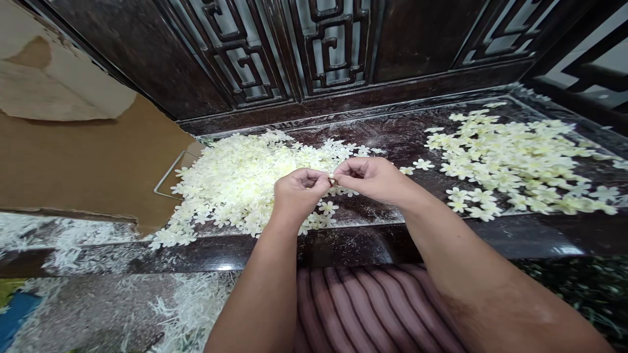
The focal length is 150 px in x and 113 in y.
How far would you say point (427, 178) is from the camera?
29.9 centimetres

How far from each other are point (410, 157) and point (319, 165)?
20.1 cm

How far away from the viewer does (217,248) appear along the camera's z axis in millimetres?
289

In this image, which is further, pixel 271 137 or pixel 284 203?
pixel 271 137

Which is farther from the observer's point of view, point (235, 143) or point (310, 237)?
point (235, 143)

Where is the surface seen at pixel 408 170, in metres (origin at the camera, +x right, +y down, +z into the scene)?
(0.197, -0.017, 0.304)

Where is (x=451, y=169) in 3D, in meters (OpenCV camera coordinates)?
(0.268, -0.020, 0.289)

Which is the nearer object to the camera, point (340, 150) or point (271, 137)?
point (340, 150)

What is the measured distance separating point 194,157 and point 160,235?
236 millimetres

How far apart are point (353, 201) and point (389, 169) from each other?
14.2 centimetres

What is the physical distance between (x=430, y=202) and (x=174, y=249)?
1.462ft

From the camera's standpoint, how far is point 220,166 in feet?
1.138

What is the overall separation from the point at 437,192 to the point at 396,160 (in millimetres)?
111

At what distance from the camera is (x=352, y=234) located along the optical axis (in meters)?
0.260

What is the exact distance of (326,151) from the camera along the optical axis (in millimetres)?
357

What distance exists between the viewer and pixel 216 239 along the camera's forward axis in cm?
29.9

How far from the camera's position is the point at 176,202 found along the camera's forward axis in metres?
0.356

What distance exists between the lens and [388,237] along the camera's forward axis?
0.248 meters

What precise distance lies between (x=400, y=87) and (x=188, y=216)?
65.9 cm

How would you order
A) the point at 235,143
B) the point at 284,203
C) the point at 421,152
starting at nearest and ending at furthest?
the point at 284,203, the point at 421,152, the point at 235,143

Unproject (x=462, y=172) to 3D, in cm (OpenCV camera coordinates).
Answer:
(27.9, -1.1, 28.0)

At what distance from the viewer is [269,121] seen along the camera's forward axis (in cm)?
48.6

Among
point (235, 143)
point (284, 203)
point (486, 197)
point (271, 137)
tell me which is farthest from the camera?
point (271, 137)
